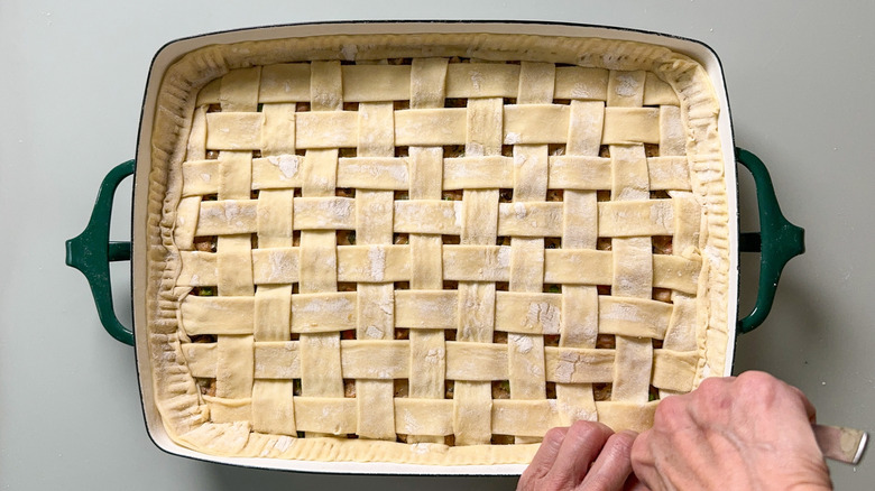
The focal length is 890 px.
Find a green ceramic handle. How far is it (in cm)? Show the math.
Pixel: (766, 240)
Endpoints: (757, 157), (764, 318)
Size in the image = sqrt((764 - 757)**2 + (318 - 157)**2) = 161 px
Real size ~ 8.9 cm
Depth = focal length * real size / size in the image = 890 * 8.9 / 161 = 49.2 cm
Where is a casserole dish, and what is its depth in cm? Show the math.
Pixel: (421, 213)
Endpoints: (73, 263), (774, 207)
Size in the image = sqrt((774 - 73)**2 + (263 - 207)**2) = 703 px
Real size ~ 39.6 cm
Depth = focal length * real size / size in the image = 890 * 39.6 / 703 = 50.1 cm
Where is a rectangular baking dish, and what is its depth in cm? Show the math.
Pixel: (101, 252)
Endpoints: (67, 252), (768, 179)
Size in the image = sqrt((768 - 67)**2 + (252 - 179)**2) = 705 px
Real size ~ 38.7 cm
Depth = focal length * real size / size in the image = 890 * 38.7 / 705 = 48.9 cm
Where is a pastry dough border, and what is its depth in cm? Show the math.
Pixel: (334, 47)
Endpoints: (146, 294), (716, 128)
Size in the image = sqrt((716 - 146)**2 + (294 - 128)**2) = 594 px
Real size ~ 33.4 cm
Depth = focal length * real size / size in the image = 890 * 33.4 / 594 = 50.0 cm
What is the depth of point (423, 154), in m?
0.501
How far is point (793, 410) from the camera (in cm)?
35.8
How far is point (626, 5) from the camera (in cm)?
55.0
